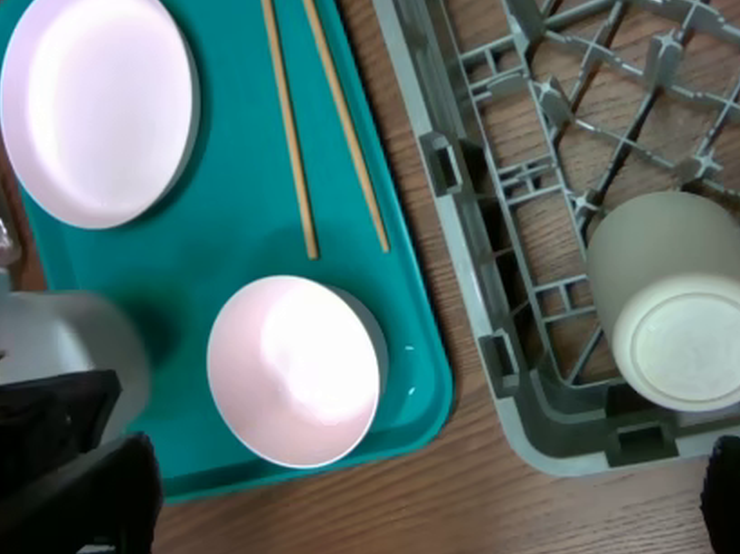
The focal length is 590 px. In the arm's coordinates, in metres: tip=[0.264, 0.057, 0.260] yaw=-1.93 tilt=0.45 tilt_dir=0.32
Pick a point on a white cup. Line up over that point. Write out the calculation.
White cup: at (679, 297)
Where the gripper would land: (562, 274)
Gap right in the image ≈ 0.050 m
Gap up in the image ≈ 0.009 m (measured in the arm's xy plane; from this camera angle, the point appears below the landing spot)
Image right, in the arm's axes = (cos(yaw), sin(yaw)) = (cos(-1.93), sin(-1.93)) = (-0.352, -0.936)
Image up, in the arm's axes = (-sin(yaw), cos(yaw)) = (0.936, -0.352)
Move = gap right · image right + gap up · image up = 0.050 · (-0.352, -0.936) + 0.009 · (0.936, -0.352) = (-0.009, -0.050) m
Target = tip + move = (0.264, 0.057) + (-0.009, -0.050) = (0.255, 0.007) m
Distance to move = √((-0.009)² + (-0.050)²) = 0.051 m
Lined up already (within 0.02 m)? 0.051 ≥ 0.02, so no
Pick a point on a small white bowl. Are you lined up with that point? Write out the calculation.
Small white bowl: at (56, 335)
Where the gripper would land: (562, 274)
Gap right in the image ≈ -0.280 m
Gap up in the image ≈ -0.037 m
Image right, in the arm's axes = (cos(yaw), sin(yaw)) = (cos(-1.93), sin(-1.93)) = (-0.352, -0.936)
Image up, in the arm's axes = (-sin(yaw), cos(yaw)) = (0.936, -0.352)
Move = gap right · image right + gap up · image up = -0.280 · (-0.352, -0.936) + (-0.037) · (0.936, -0.352) = (0.064, 0.275) m
Target = tip + move = (0.264, 0.057) + (0.064, 0.275) = (0.328, 0.332) m
Distance to move = √(0.064² + 0.275²) = 0.282 m
Lined up (within 0.02 m)? 0.282 ≥ 0.02, so no
